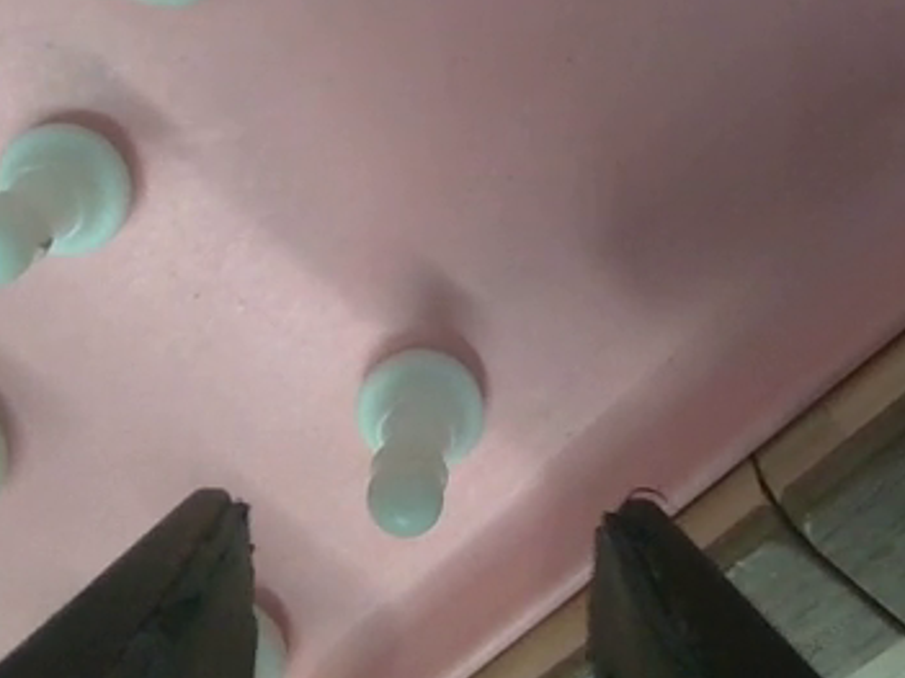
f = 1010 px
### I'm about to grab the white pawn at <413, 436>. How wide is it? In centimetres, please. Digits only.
1.3

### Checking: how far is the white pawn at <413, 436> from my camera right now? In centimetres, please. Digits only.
11.7

